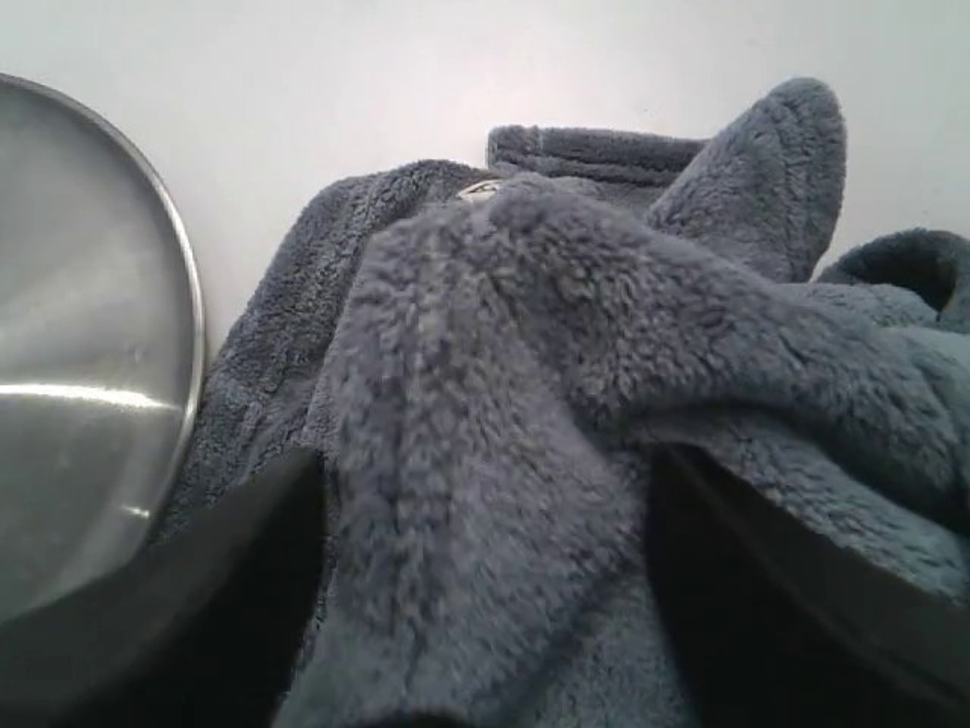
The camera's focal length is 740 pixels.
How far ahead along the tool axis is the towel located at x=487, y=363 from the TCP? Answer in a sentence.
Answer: It's 8mm.
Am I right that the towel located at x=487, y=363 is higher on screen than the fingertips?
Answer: Yes.
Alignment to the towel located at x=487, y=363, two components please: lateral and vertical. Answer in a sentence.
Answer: Move 1mm to the left and 25mm up to align with the towel located at x=487, y=363.
